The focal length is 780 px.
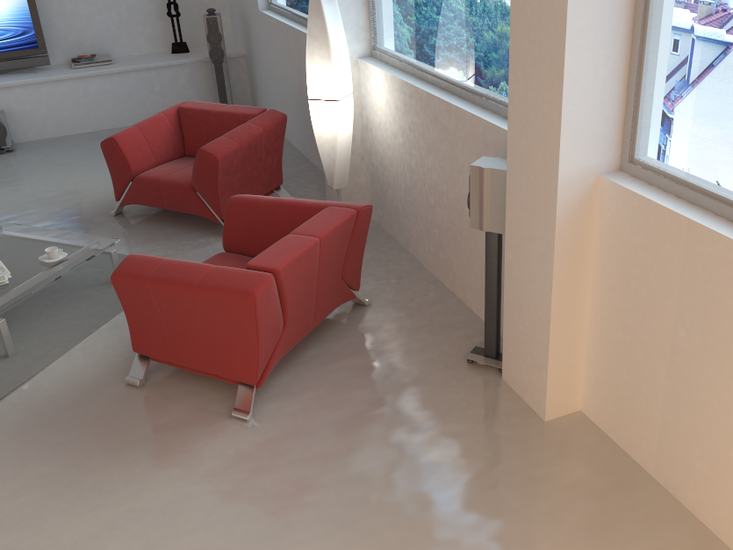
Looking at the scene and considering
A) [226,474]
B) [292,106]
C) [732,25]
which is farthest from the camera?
[292,106]

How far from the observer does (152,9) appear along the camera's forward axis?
8.92 meters

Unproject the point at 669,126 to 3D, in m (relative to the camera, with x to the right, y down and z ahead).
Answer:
(1.15, -0.56, 2.94)

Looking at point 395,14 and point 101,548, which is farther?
point 395,14

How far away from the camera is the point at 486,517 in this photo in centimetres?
316

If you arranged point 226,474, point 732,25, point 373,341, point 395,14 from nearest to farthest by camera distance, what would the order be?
point 732,25
point 226,474
point 373,341
point 395,14

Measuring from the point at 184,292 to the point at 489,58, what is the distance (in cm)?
197

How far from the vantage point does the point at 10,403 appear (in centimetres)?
409

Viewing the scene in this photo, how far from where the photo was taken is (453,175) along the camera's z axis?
449cm

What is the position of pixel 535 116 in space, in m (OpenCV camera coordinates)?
(0.70, -0.65, 3.18)

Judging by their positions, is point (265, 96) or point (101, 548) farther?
point (265, 96)

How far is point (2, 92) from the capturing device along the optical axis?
816cm

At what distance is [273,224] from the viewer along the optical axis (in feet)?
14.8

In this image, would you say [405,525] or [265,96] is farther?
[265,96]

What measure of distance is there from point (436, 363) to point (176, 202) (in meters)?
2.68

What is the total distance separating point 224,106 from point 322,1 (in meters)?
1.79

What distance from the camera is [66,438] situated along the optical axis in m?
3.80

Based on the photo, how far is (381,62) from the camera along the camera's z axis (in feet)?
17.6

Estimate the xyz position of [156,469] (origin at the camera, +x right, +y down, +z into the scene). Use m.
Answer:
(-0.95, 0.88, 3.56)

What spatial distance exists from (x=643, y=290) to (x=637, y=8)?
1.08 metres

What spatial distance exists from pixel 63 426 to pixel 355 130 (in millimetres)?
2979

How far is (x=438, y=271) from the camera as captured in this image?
16.4 ft

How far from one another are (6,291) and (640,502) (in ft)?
11.9
